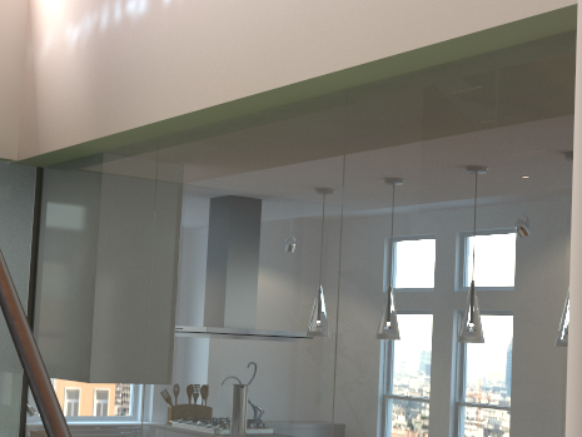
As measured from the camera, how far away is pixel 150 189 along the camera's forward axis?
4.35 metres

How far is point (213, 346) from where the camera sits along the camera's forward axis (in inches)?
151

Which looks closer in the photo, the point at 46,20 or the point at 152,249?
the point at 152,249

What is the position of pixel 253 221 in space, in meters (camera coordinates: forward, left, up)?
(3.71, 0.12, -0.01)

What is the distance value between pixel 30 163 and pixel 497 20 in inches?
121

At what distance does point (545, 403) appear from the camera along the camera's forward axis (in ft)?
8.48

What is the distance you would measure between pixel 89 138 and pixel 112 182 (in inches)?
8.9

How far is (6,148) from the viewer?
5.13 m

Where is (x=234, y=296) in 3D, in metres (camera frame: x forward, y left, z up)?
(3.76, 0.19, -0.26)

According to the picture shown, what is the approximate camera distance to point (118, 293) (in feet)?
14.7

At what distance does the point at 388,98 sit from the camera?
126 inches

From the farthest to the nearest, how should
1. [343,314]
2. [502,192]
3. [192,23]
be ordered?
[192,23] > [343,314] > [502,192]

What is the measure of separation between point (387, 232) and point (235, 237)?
2.65ft

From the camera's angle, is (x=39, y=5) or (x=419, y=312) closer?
(x=419, y=312)

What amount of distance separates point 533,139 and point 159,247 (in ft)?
6.27

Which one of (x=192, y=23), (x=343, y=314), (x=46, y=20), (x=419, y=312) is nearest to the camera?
(x=419, y=312)

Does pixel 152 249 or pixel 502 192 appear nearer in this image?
pixel 502 192

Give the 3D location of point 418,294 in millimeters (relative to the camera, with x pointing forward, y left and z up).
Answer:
(2991, -346, -207)

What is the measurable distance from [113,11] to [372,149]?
166cm

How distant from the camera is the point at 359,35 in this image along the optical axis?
3.08 m

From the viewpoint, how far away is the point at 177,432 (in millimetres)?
3991

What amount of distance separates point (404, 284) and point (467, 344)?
0.30m

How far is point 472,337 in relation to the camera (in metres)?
2.81
